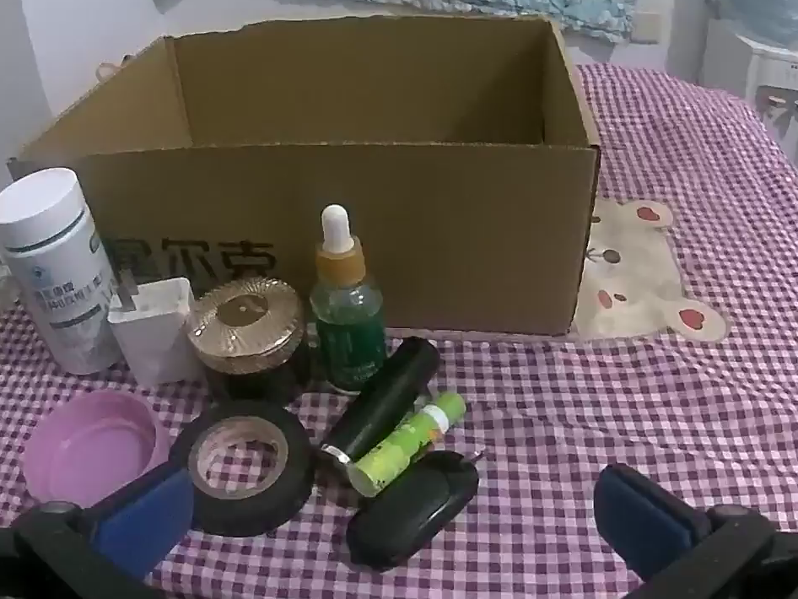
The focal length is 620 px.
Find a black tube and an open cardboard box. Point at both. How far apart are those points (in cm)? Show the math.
Black tube: pixel (383, 410), depth ≈ 28.9 cm
Open cardboard box: pixel (467, 227), depth ≈ 30.0 cm
Offset across the image ≈ 9.7 cm
Depth offset = 30.0 - 28.9 = 1.1 cm
Straight-line distance = √(offset across the image² + depth offset²) = √(9.7² + 1.1²) = 9.8 cm
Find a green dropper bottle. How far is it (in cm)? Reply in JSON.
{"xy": [348, 311], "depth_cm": 28.7}
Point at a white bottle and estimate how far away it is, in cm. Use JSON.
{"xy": [54, 277], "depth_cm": 29.1}
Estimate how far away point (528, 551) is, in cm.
25.1
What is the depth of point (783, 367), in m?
0.314
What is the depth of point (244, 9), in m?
1.443
